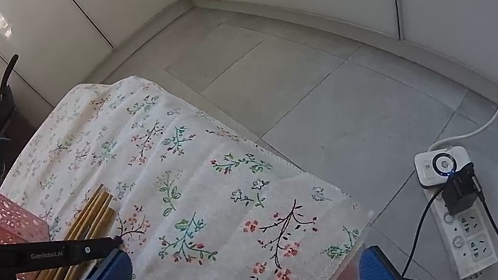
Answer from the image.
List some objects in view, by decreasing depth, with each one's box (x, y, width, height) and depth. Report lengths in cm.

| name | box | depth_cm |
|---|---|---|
| white plug adapter | [414, 146, 55, 41] | 36.6 |
| black power adapter | [442, 162, 38, 54] | 29.0 |

